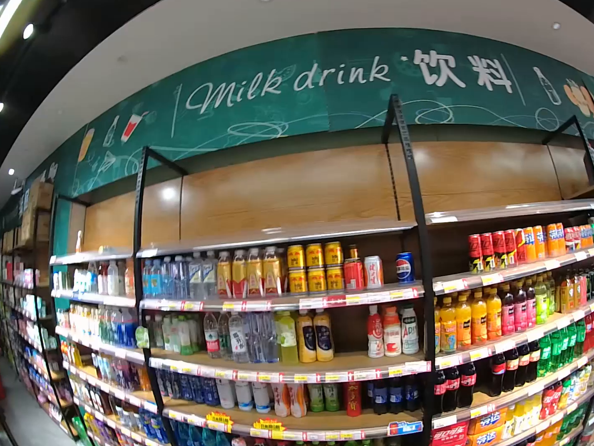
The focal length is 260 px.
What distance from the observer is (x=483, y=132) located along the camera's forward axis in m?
1.184

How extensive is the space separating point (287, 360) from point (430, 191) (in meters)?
1.037

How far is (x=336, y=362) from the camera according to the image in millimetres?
846

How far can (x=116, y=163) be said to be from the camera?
4.777ft

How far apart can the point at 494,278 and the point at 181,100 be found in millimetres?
1900

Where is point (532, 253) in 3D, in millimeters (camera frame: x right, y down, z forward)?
(905, 109, 673)

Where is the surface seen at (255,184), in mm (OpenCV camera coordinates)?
(-227, -211, 1370)

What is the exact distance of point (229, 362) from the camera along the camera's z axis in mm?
929

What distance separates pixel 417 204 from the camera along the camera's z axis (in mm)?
786

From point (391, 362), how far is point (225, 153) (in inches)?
50.99

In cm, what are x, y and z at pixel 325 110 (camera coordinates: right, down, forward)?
(13.5, -56.4, 119.5)

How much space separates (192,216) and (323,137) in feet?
2.774

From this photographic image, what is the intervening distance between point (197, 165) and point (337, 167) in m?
0.817

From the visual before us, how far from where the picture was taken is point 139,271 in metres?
0.997

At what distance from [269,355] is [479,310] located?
83.0cm

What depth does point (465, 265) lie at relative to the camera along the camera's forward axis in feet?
2.470

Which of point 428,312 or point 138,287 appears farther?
point 138,287

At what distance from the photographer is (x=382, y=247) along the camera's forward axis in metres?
1.022

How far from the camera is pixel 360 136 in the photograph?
127.6 centimetres
